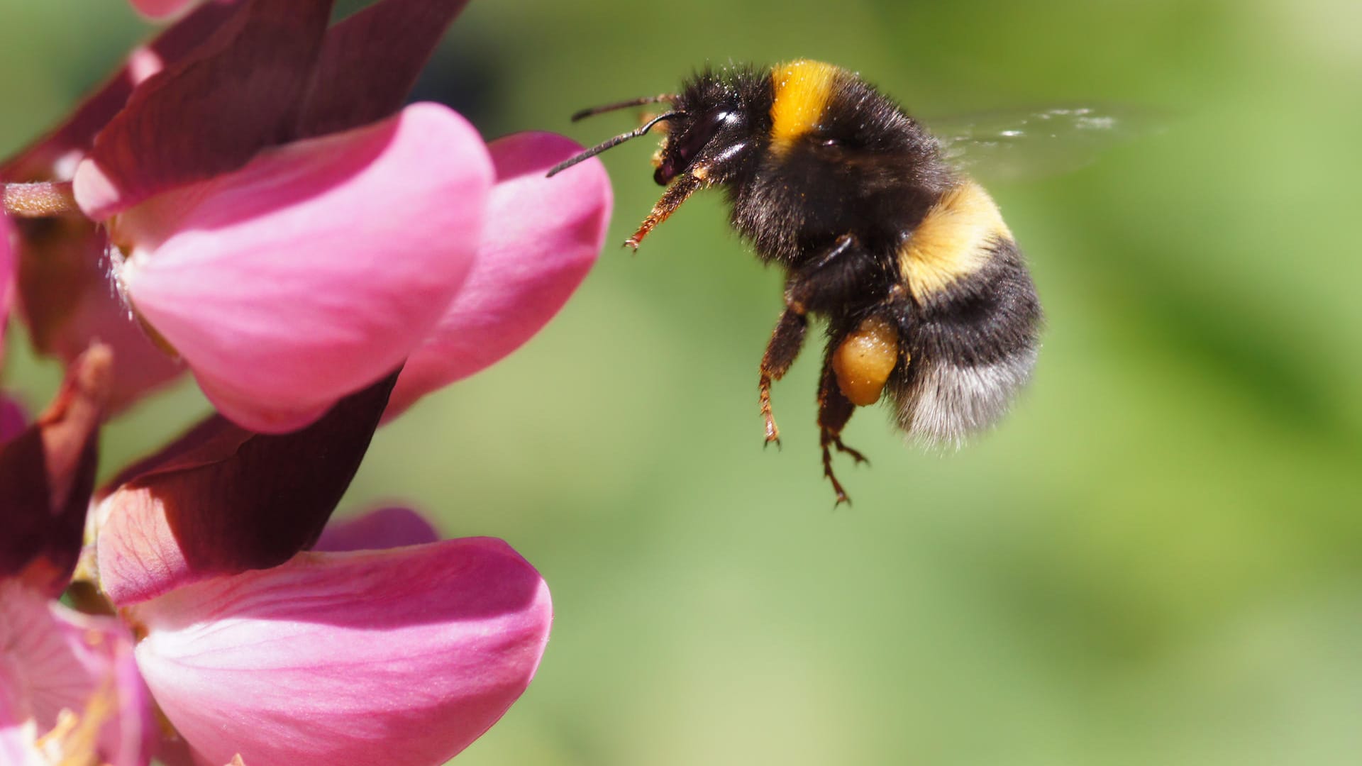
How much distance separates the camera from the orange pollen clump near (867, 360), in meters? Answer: Approximately 0.079 meters.
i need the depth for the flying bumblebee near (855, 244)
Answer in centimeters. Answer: Approximately 7.9 centimeters.
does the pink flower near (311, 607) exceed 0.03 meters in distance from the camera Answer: Yes.
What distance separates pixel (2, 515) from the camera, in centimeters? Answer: Approximately 6.4 centimeters.
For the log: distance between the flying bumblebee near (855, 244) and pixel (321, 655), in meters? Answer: Approximately 0.024 meters.
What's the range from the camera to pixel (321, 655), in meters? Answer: Approximately 0.068 meters.
